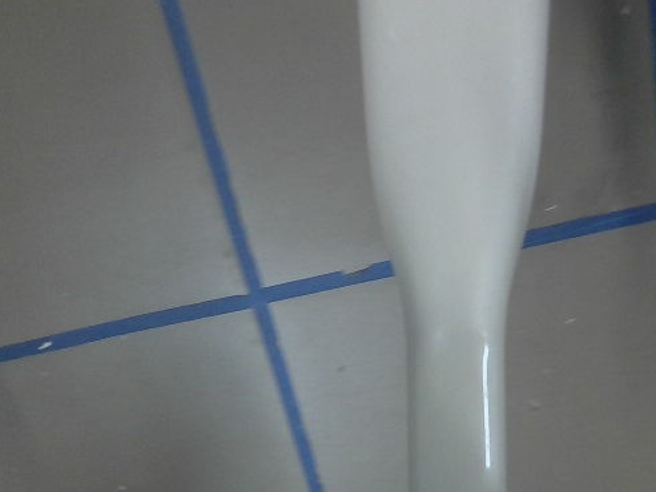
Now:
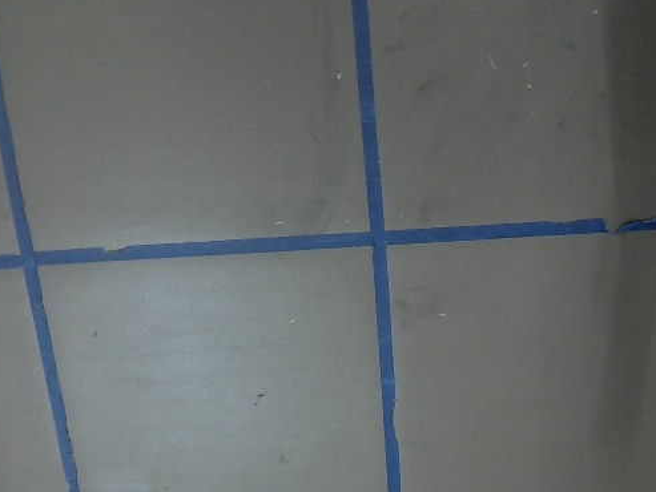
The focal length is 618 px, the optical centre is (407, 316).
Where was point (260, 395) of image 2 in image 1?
[533, 408]
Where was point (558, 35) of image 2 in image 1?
out of view
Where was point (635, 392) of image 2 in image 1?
out of view
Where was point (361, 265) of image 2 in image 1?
[653, 243]
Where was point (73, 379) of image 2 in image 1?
[319, 418]
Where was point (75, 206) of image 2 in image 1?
[304, 225]
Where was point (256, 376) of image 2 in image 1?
[528, 388]
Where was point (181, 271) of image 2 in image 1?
hidden
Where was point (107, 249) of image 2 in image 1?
[347, 272]
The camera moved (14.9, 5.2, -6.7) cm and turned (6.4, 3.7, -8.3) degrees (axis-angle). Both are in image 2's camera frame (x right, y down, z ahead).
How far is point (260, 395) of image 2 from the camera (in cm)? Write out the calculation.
Match in image 1: (533, 408)
Lens distortion: small
Corrected for the turn = (533, 408) rotated by (-6.4, -3.7, 8.3) degrees = (475, 493)
Parallax in x = 475 - 260 = 215 px
Pixels from centre = 475 - 407 = 68 px
Depth = (focal length × move right - pixels from centre × move ahead) / parallax = (618 × 14.9 - 68 × (-6.7)) / 215 = (9208.2 - (-455.6)) / 215 = 9663.8 / 215 = 44.9 cm
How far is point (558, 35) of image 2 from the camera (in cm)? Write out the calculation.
Match in image 1: out of view, so can't triangulate
Depth ≈ 38.7 cm
